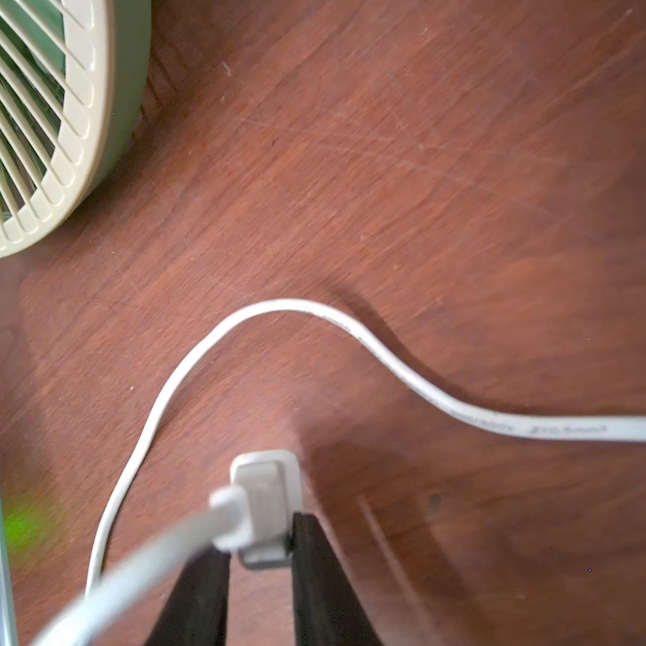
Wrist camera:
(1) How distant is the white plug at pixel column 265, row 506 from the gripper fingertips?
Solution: I'd put it at 0.017 m.
